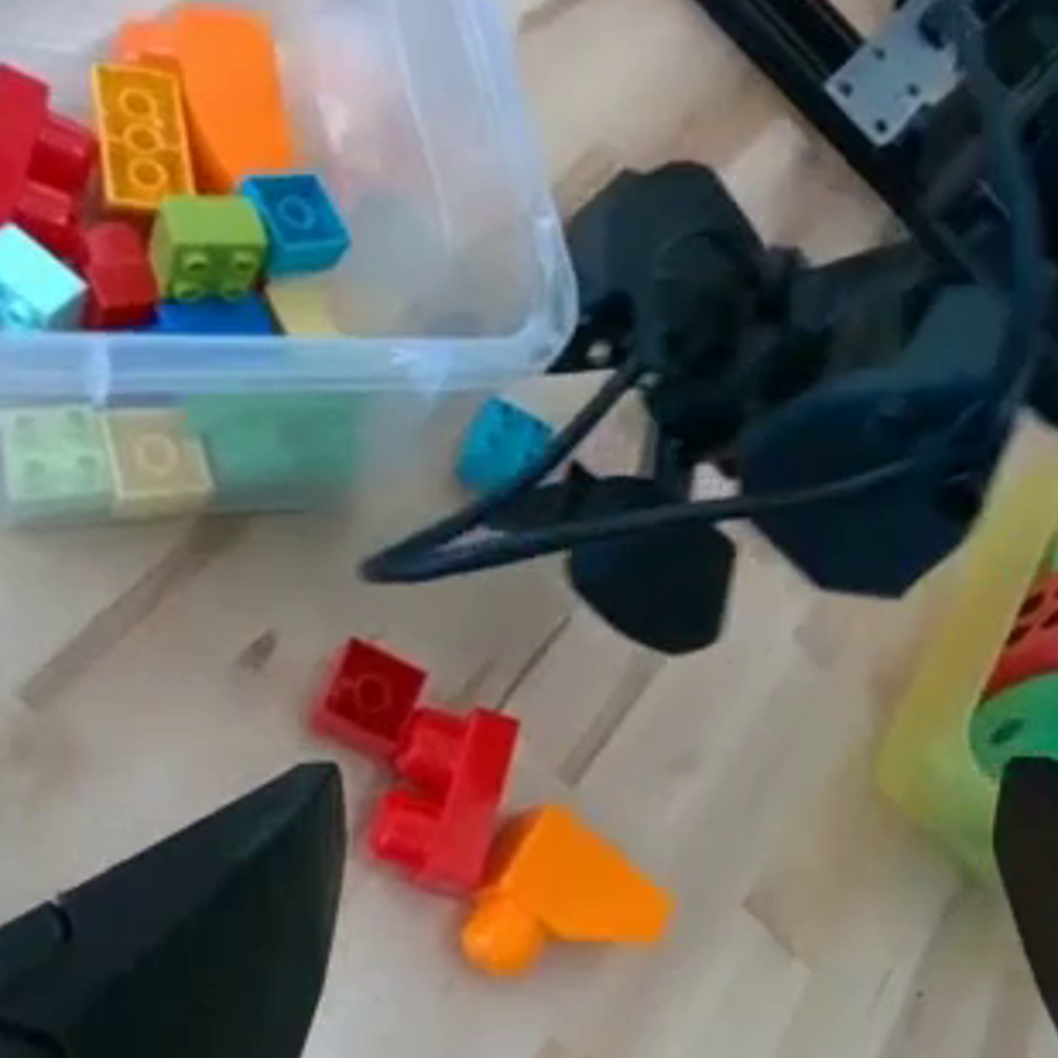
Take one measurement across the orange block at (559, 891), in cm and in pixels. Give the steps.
True size: about 4.7 cm
Opposite edges: (541, 810), (571, 941)
Apparent size = sqrt((571 - 541)^2 + (941 - 810)^2) = 134 px
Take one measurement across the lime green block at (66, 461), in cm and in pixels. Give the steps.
True size: about 3.4 cm
Opposite edges: (0, 465), (109, 459)
Apparent size = sqrt((109 - 0)^2 + (465 - 459)^2) = 109 px
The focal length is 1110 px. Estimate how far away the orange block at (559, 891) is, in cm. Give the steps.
Distance from the camera = focal length * true size / apparent size = 1110 * 4.7 / 134 = 38.9 cm
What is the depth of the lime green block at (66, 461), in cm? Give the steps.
Distance from the camera = focal length * true size / apparent size = 1110 * 3.4 / 109 = 34.6 cm
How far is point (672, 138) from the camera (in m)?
0.603
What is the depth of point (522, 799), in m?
0.434
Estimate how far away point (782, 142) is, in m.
0.646
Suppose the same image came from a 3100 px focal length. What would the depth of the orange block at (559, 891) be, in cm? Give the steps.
Distance from the camera = focal length * true size / apparent size = 3100 * 4.7 / 134 = 108.7 cm
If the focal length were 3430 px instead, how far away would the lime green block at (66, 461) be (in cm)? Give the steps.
Distance from the camera = focal length * true size / apparent size = 3430 * 3.4 / 109 = 107.0 cm
